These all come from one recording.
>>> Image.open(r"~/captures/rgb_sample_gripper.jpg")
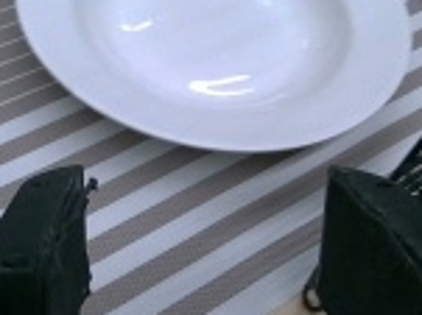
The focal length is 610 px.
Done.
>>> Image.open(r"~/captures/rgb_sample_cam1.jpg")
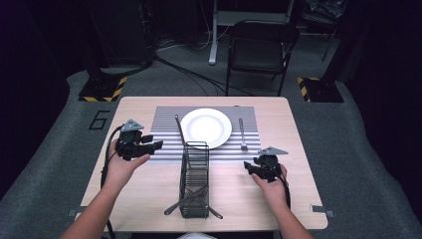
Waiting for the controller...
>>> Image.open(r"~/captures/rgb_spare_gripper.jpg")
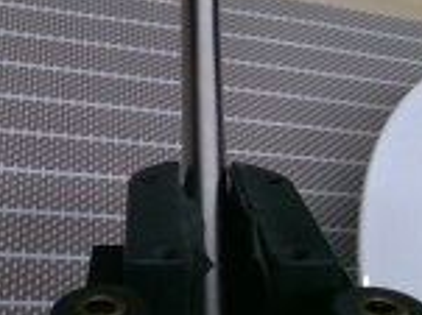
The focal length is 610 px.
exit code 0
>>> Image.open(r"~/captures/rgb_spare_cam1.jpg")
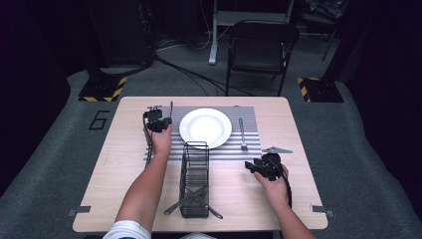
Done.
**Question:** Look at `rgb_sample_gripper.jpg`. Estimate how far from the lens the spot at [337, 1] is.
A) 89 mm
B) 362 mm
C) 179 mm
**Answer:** B) 362 mm

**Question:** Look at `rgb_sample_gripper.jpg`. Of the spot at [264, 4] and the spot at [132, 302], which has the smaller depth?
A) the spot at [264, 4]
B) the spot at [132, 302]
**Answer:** B) the spot at [132, 302]

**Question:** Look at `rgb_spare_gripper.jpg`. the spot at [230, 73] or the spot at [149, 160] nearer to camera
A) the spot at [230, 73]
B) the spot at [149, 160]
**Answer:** B) the spot at [149, 160]

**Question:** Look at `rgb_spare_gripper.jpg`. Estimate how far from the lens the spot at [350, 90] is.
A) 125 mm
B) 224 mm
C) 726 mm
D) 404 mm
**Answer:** B) 224 mm

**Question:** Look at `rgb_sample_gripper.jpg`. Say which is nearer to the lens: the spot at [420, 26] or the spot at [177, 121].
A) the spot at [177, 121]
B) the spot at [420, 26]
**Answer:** A) the spot at [177, 121]

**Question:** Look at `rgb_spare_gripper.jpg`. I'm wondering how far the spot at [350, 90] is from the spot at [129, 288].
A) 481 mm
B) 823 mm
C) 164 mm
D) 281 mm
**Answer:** C) 164 mm

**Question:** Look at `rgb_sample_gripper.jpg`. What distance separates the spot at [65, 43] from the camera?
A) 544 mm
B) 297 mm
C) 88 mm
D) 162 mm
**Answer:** B) 297 mm

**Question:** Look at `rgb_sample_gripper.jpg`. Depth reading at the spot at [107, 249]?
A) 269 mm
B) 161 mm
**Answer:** A) 269 mm

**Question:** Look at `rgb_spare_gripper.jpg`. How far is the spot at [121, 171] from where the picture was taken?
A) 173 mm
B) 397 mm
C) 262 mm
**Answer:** A) 173 mm

